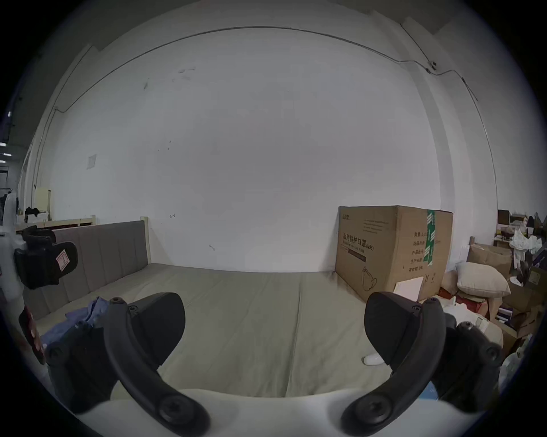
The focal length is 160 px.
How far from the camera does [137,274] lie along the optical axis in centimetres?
80.6

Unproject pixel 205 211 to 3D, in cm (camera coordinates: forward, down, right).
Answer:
(110.2, -5.5, -49.0)

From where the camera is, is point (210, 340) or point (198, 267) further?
point (198, 267)

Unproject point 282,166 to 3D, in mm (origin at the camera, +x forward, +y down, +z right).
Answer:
(1107, -375, 66)

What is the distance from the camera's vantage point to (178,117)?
1.046 meters

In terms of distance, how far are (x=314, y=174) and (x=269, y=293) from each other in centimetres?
84.5

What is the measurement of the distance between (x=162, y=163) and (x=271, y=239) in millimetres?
1068

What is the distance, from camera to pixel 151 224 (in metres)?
1.085

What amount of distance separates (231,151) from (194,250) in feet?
2.585

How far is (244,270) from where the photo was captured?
1.132 metres

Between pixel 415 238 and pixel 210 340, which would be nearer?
pixel 210 340

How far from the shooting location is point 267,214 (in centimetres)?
112.3

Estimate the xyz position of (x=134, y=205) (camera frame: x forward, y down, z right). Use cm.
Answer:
(106.8, -11.8, -121.1)

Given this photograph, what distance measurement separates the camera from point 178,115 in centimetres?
104.5

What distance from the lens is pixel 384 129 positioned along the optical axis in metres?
1.070

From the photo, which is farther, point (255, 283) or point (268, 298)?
point (255, 283)

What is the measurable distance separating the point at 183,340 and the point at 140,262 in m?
0.904

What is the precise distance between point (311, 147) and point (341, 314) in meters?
1.079

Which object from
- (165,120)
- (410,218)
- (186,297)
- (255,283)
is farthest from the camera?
(165,120)

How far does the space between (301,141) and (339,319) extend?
3.722 ft

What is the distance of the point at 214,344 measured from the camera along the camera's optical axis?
1.332ft

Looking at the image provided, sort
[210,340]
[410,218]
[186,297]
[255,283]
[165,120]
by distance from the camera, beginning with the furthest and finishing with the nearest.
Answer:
[165,120]
[255,283]
[186,297]
[410,218]
[210,340]

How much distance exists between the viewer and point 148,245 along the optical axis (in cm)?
106.3
